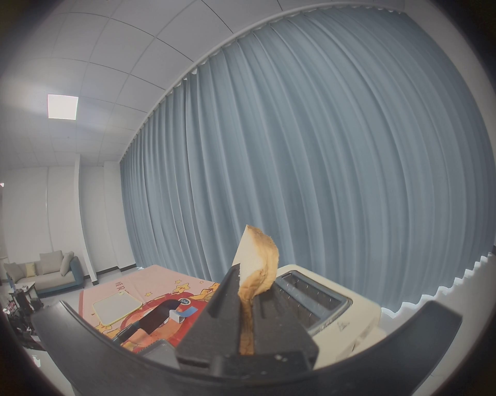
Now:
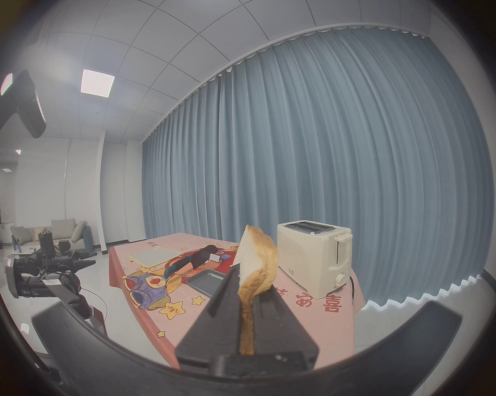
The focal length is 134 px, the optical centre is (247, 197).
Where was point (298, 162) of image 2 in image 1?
[280, 164]
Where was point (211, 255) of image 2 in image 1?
[171, 312]
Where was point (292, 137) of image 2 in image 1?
[268, 134]
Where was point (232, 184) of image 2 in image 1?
[208, 199]
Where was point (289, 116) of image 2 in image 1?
[263, 110]
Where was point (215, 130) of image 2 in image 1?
[183, 139]
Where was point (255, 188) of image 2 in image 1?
[233, 201]
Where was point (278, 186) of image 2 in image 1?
[260, 196]
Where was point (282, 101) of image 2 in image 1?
[252, 94]
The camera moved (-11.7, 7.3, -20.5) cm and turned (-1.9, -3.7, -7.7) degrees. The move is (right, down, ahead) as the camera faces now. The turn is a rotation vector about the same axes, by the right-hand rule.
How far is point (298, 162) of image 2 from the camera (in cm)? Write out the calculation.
Same point in image 1: (280, 164)
Lens distortion: small
Without the rotation = (280, 164) rotated by (1.9, 3.7, 7.7) degrees = (294, 164)
Shift in x = 294 - 298 = -4 px, too small to triangulate
Depth by eye ≈ 103.9 cm
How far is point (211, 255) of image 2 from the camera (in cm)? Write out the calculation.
Same point in image 1: (171, 312)
Lens distortion: too large to triangulate
Depth by eye ≈ 54.5 cm
